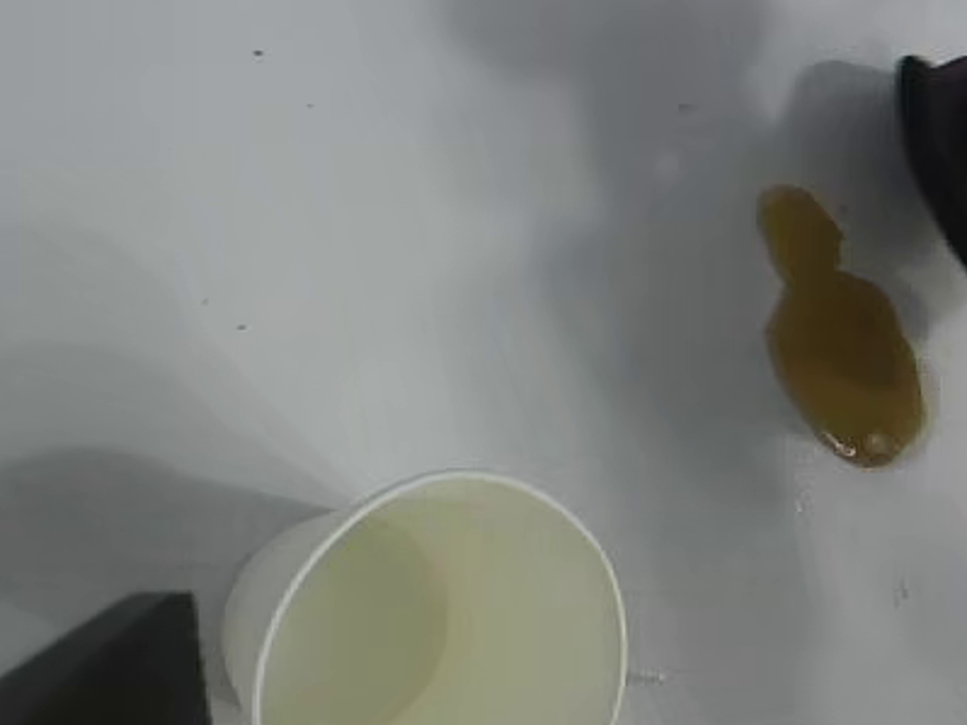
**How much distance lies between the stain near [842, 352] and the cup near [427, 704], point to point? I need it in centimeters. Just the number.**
15.6

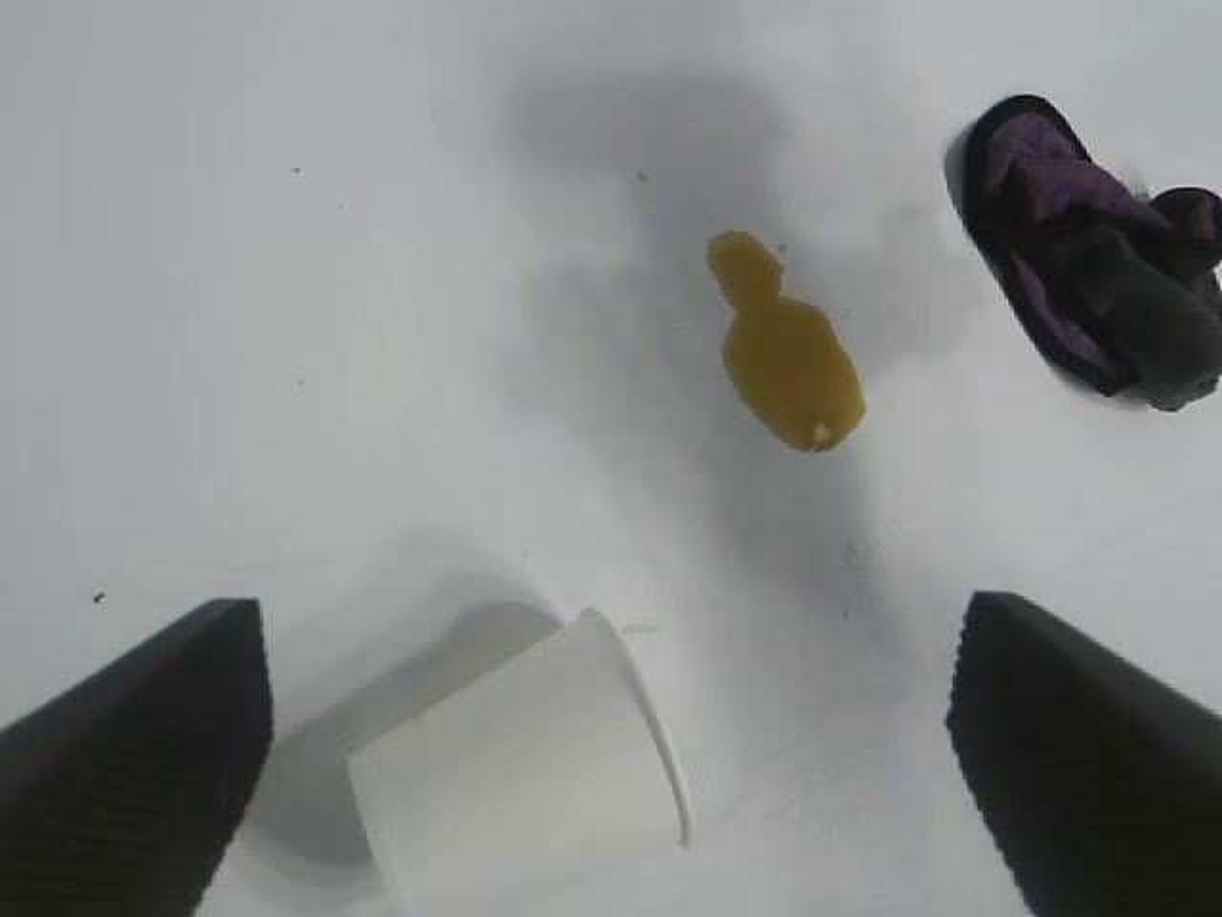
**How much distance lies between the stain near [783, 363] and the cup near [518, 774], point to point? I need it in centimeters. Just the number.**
18.2

